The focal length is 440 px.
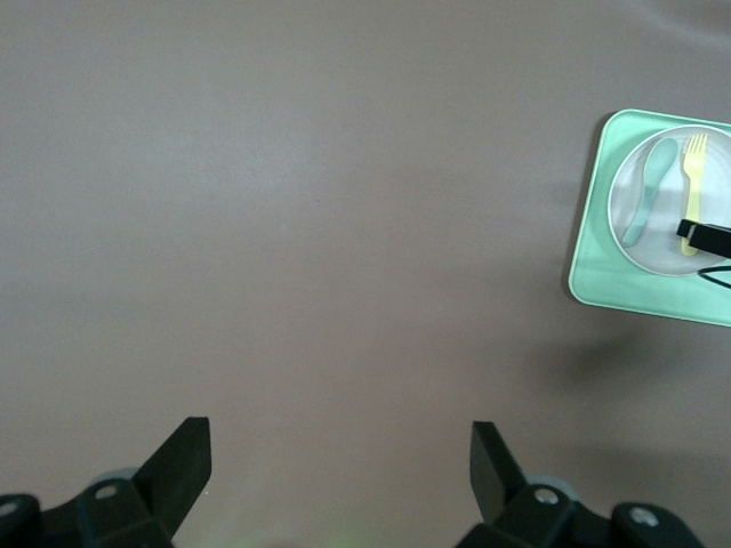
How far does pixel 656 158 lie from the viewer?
579 mm

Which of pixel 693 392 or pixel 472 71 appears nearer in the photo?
pixel 472 71

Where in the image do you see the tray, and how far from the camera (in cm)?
(594, 268), 61.6 cm

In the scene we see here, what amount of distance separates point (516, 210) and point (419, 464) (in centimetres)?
40.1

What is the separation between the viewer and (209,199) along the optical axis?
0.62 m

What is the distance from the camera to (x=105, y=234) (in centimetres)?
63.0

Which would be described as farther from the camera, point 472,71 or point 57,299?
point 57,299

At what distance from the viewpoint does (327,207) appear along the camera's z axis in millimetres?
617

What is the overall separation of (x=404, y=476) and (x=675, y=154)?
59.1 cm

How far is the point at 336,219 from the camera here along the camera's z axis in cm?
61.9

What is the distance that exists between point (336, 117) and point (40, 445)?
67.2 cm

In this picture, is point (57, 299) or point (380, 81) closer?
point (380, 81)

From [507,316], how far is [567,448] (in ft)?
0.74

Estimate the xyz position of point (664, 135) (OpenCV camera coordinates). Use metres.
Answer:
(0.385, -0.188, 0.573)

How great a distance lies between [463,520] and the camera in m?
0.68

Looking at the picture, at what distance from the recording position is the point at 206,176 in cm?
61.5

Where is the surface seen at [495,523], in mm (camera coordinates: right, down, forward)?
(28, 54, 97)

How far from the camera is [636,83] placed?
58.4 cm
